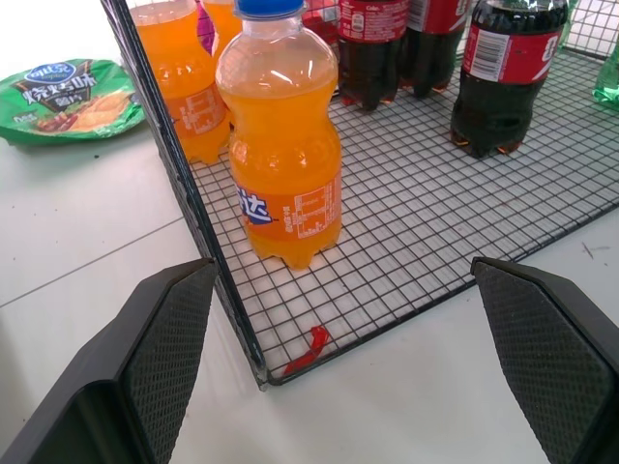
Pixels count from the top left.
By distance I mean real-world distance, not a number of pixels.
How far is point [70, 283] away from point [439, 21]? That's roughly 352 millimetres.
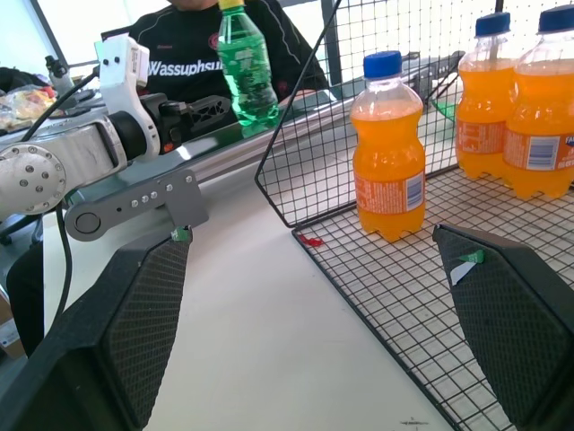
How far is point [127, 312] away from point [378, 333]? That's roughly 214 millimetres.
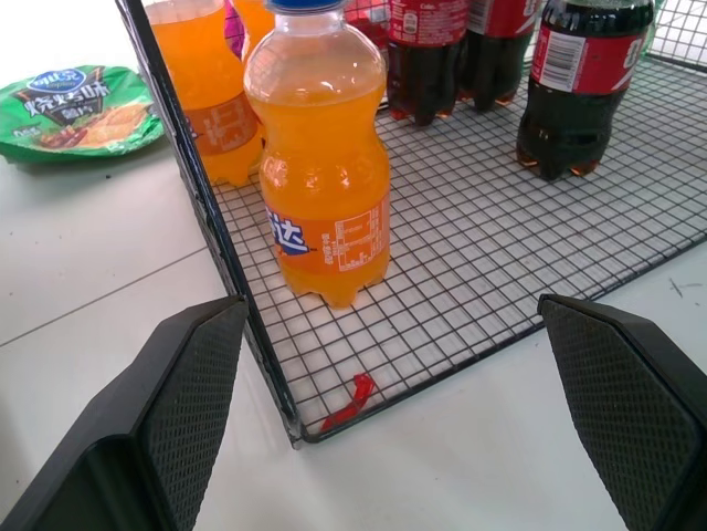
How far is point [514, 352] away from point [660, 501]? That's roughly 156 millimetres.
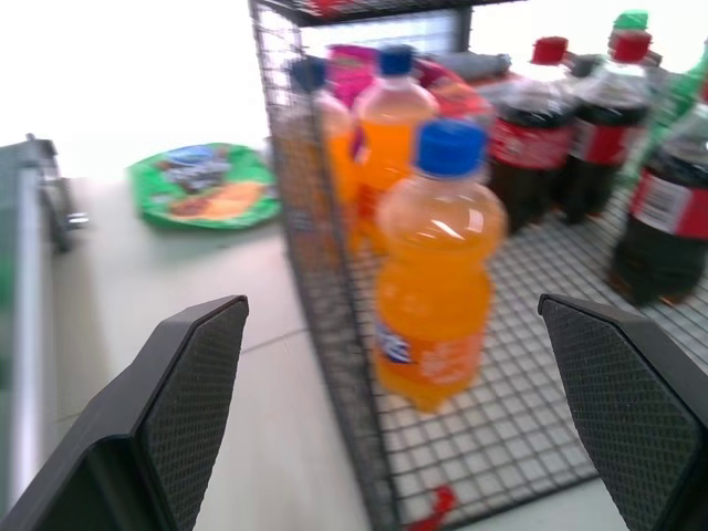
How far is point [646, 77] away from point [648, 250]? That's roughly 144 millimetres.
